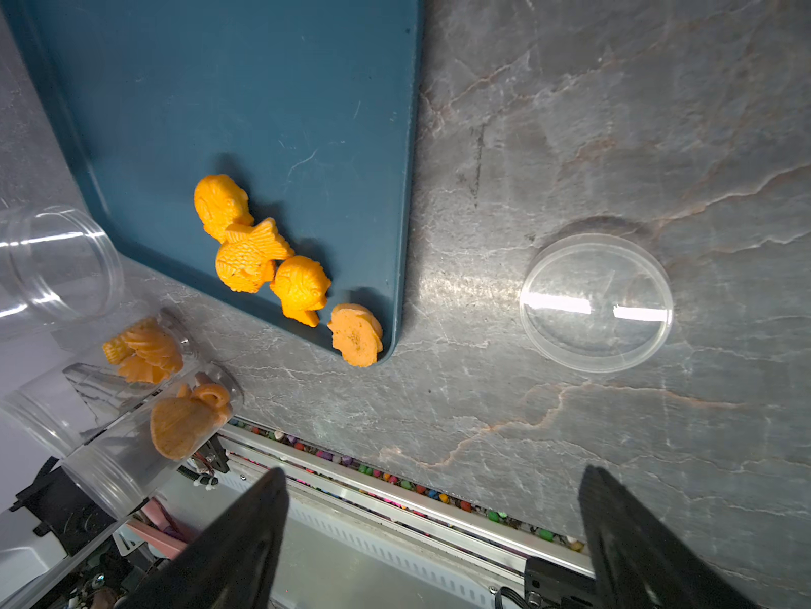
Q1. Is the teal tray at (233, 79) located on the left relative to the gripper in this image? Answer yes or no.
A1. Yes.

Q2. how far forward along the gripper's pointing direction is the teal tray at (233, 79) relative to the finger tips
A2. 159 mm.

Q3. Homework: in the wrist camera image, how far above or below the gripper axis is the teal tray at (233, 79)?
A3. 104 mm up.

